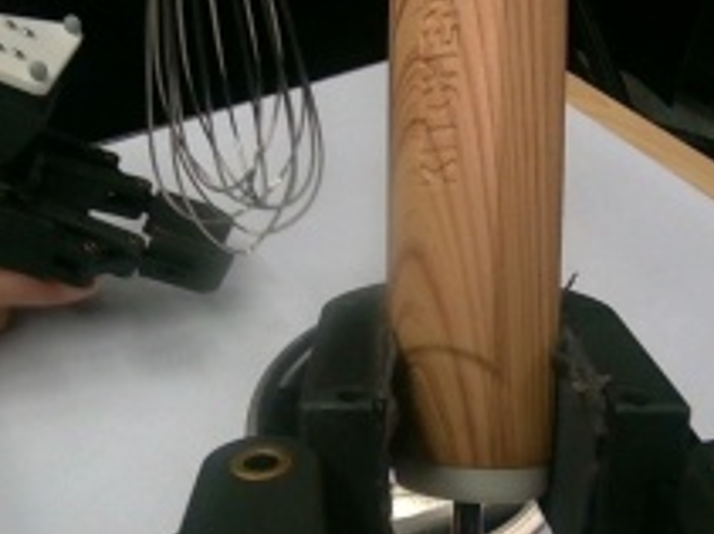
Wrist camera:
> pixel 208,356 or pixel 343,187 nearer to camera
Of pixel 208,356 and pixel 343,187, the lower depth value goes to pixel 208,356.
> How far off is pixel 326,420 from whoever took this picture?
Pixel 326,420 has a depth from the camera of 75 millimeters.
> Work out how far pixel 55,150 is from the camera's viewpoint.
Looking through the camera, pixel 55,150 is about 347 millimeters away.
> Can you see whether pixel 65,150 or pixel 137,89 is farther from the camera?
Comparing pixel 65,150 with pixel 137,89, the object at greater depth is pixel 137,89.
